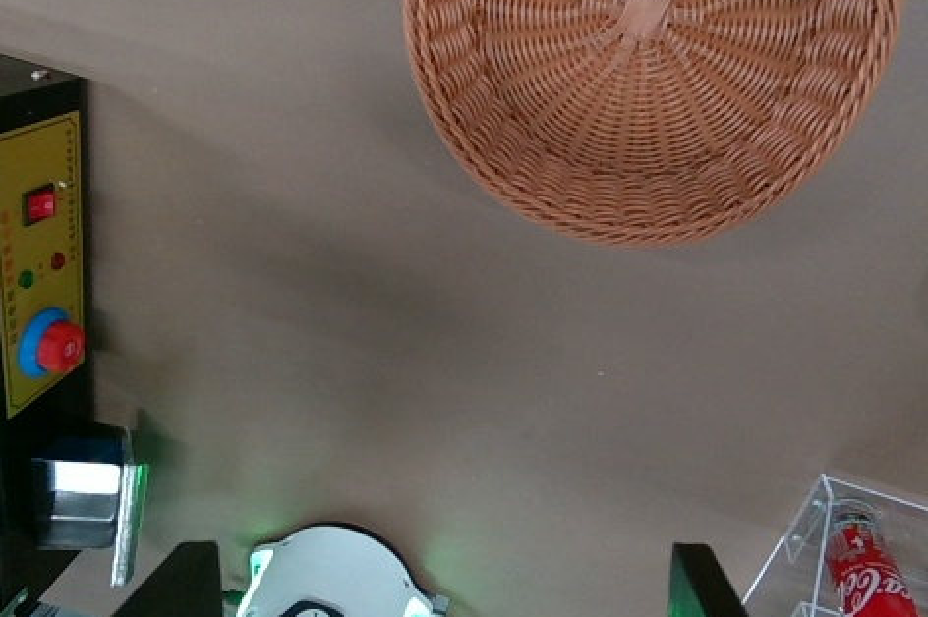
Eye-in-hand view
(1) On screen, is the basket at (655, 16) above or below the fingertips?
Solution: Above.
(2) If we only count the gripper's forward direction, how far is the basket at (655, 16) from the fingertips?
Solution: Approximately 0.367 metres.
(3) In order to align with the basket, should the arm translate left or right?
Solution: Right.
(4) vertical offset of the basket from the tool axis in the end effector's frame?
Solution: Up 0.186 metres.
